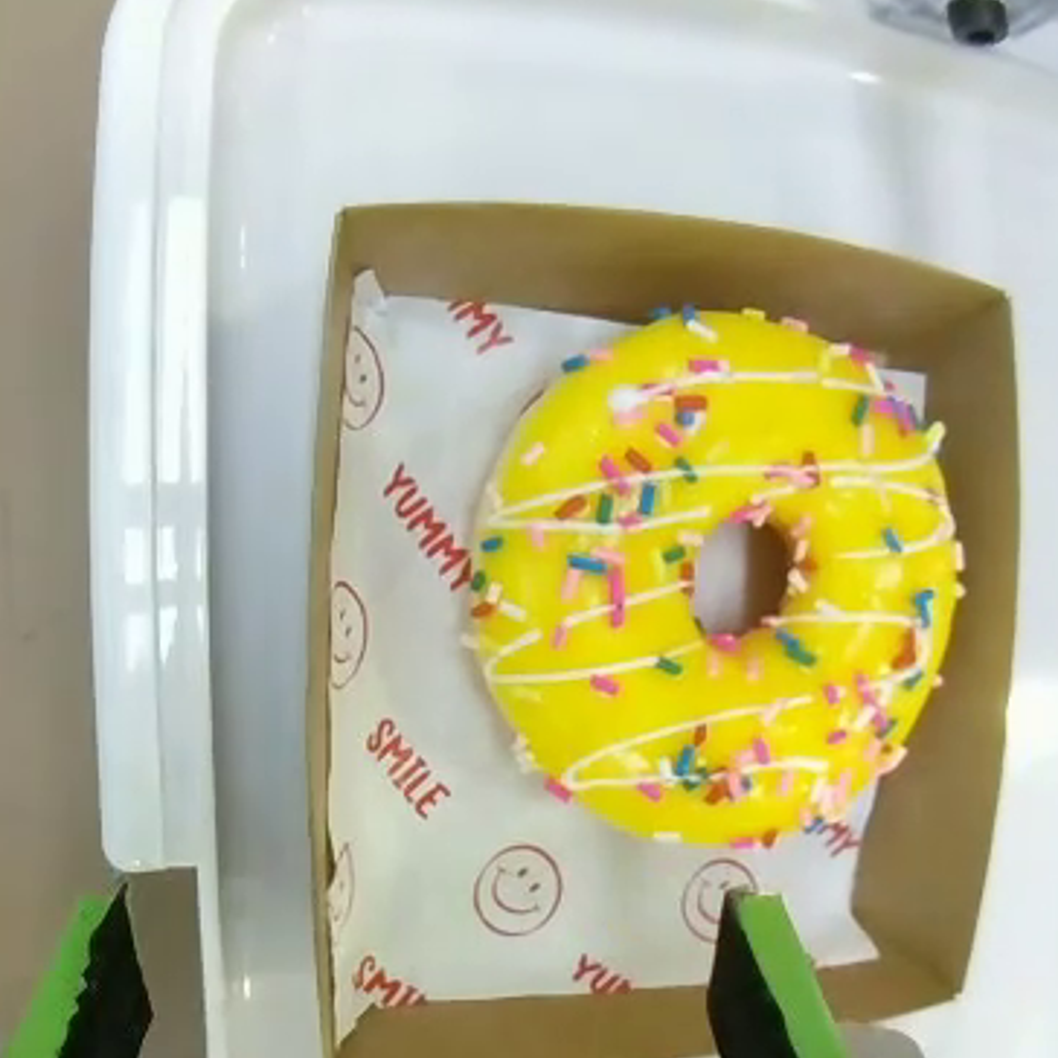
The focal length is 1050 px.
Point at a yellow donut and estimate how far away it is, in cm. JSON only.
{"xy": [704, 422], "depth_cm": 15.8}
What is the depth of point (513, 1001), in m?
0.193
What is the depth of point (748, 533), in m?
0.193
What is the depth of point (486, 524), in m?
0.167
